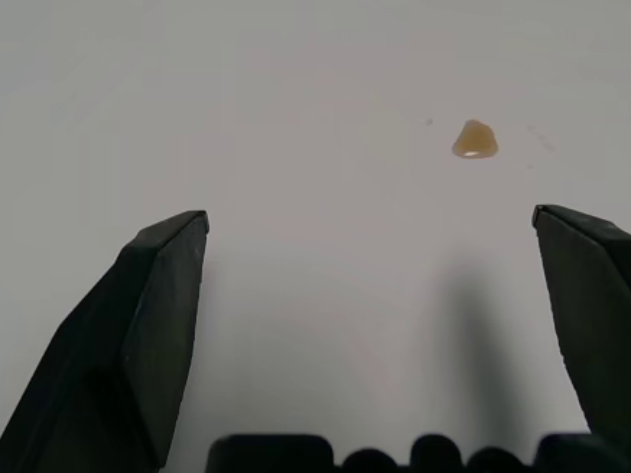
Question: Is point (275, 33) at a shallower depth than point (299, 165)?
Answer: no

Question: Range to point (223, 279)? A rough figure will do. Tell me briefly.
Answer: Approximately 0.16 m.

Question: closer one? point (517, 140) / point (614, 20)
Tell me briefly.
Answer: Looks like point (517, 140).

